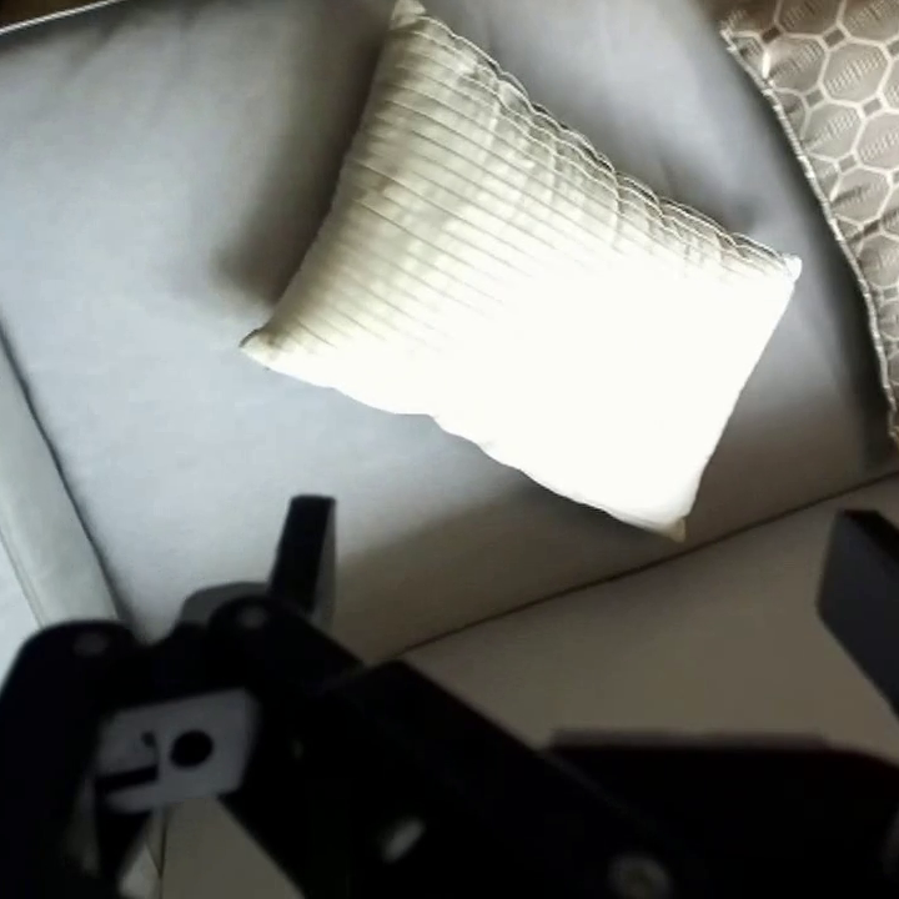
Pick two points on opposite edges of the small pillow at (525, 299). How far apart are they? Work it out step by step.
Actual size: about 24.1 cm
Edges: (464, 436), (593, 151)
Size in pixels = sqrt((593 - 464)^2 + (436 - 151)^2) = 313 px
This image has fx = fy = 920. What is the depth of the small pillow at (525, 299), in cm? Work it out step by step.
Depth = focal length * actual size / size in pixels = 920 * 24.1 / 313 = 70.8 cm
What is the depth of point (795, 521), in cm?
91.0
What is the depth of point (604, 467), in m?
0.77
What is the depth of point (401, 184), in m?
0.65
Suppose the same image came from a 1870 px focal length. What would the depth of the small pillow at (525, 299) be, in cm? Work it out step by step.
Depth = focal length * actual size / size in pixels = 1870 * 24.1 / 313 = 144.0 cm
